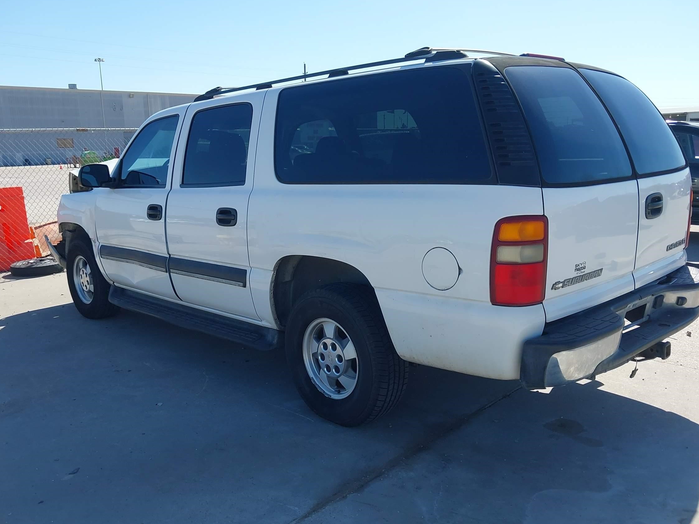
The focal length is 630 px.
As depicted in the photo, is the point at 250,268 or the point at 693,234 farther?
the point at 693,234

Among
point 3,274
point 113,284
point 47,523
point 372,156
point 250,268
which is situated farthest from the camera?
point 3,274

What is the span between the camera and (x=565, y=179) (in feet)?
10.2

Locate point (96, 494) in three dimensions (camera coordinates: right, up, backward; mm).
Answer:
(-1323, -1212, -3273)

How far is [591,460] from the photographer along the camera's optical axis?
3470mm

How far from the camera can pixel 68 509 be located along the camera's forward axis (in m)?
3.14

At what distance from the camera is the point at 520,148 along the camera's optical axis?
9.99 feet

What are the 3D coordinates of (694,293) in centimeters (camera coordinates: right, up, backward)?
(212, -19, -393)

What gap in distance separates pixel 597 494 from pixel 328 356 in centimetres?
170

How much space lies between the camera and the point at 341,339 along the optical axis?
3.92 m

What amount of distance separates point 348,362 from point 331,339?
174 millimetres

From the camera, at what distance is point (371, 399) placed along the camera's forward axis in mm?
3671

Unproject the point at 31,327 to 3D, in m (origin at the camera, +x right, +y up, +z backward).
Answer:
(-3.23, -0.66, -6.38)

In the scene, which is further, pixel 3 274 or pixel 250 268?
pixel 3 274

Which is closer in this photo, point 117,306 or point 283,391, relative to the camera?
point 283,391

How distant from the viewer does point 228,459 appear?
11.8 ft

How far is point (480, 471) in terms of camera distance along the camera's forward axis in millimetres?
3381

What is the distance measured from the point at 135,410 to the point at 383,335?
188 centimetres

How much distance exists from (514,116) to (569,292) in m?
0.92

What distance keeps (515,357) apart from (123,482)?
217 cm

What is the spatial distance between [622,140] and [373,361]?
1901 millimetres

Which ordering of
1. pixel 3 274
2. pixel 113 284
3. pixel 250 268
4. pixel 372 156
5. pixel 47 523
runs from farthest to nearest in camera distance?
pixel 3 274 → pixel 113 284 → pixel 250 268 → pixel 372 156 → pixel 47 523

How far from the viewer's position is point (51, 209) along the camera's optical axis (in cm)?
1649
